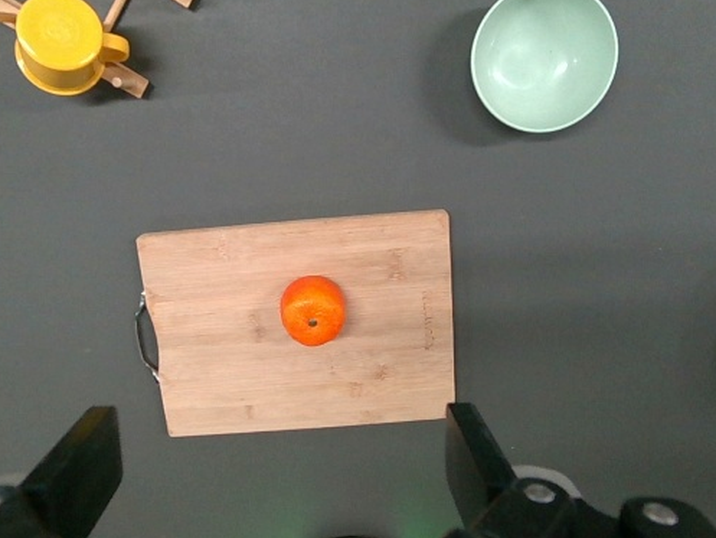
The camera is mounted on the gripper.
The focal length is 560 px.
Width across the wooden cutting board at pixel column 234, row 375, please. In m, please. Close to 0.323 metres.
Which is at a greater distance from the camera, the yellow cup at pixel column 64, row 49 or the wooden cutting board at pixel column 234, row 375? The wooden cutting board is deeper.
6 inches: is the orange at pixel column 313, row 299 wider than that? No.
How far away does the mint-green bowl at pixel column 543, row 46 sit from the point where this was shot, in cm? It's 54.4 centimetres away.
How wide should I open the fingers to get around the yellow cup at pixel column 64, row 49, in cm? roughly 8.9 centimetres
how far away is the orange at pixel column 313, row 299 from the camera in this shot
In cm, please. Roughly 54.8 centimetres from the viewpoint.
